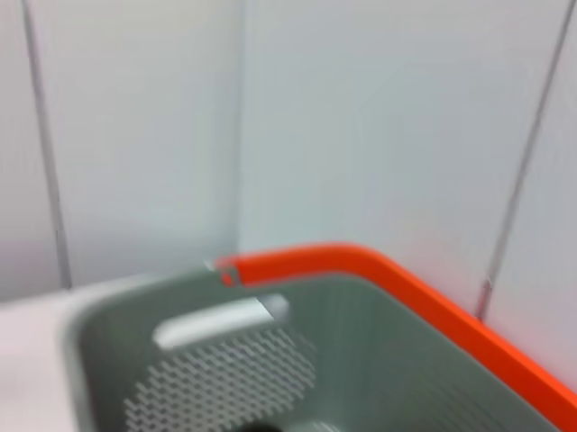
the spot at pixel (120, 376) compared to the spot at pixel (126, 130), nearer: spot at pixel (120, 376)
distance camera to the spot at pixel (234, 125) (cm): 68.5
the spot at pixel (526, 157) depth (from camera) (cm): 38.6
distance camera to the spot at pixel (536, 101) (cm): 37.1
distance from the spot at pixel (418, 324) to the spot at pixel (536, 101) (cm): 18.7
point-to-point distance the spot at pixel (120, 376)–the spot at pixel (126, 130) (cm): 33.2
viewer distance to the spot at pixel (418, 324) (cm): 43.5
